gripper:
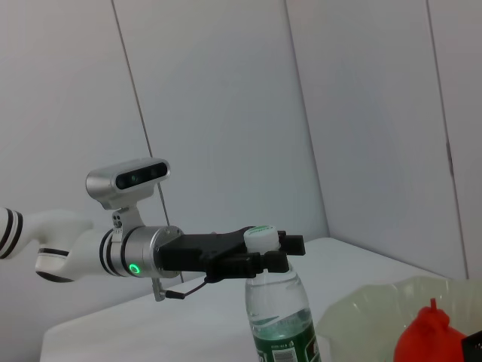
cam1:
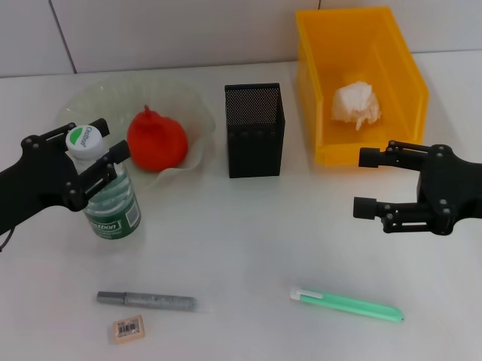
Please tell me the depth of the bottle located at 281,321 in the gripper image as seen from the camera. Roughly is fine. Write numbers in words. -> forty-one centimetres
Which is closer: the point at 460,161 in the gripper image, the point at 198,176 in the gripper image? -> the point at 460,161 in the gripper image
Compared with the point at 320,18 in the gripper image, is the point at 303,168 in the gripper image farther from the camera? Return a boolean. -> true
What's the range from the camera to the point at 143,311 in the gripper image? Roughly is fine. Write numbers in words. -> eighty-one centimetres
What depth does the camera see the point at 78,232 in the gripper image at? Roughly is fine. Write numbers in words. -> fifty-four centimetres
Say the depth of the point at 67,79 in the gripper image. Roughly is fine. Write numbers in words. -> eighty-one centimetres
